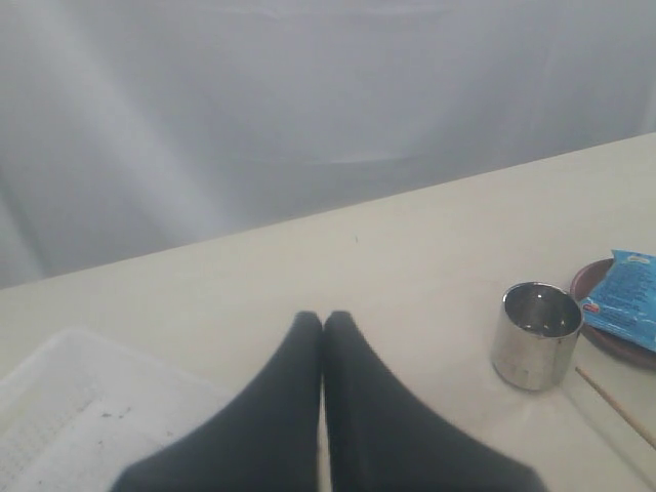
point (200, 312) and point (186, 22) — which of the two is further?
point (186, 22)

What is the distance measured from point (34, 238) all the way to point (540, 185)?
2.719 ft

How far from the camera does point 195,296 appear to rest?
0.60 metres

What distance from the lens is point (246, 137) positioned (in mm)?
912

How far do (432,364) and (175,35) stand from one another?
2.008 feet

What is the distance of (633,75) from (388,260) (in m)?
0.78

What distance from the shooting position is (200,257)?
0.66 m

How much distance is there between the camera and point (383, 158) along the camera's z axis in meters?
1.02

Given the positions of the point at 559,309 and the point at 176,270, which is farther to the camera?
the point at 176,270

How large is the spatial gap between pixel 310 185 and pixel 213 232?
212 millimetres

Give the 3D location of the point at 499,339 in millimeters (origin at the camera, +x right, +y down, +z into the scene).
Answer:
(157, 105, 459)

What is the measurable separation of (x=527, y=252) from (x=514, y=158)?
0.54 meters

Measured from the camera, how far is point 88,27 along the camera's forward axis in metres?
0.73

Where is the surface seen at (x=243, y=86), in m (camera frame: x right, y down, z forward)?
(-0.140, -0.233, 0.859)

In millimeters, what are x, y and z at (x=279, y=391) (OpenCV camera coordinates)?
(-7, 26, 79)

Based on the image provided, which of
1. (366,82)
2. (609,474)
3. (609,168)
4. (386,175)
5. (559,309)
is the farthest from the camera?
(386,175)

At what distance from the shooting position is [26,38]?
27.90 inches

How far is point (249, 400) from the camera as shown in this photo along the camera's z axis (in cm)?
7.6

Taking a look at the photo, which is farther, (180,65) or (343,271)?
(180,65)

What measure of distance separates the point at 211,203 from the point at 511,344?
65.8 centimetres

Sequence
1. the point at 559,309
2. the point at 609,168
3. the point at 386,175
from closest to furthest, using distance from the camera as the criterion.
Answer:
the point at 559,309 → the point at 609,168 → the point at 386,175

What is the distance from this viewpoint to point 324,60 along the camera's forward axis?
2.878ft

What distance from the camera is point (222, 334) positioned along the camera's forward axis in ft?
1.80
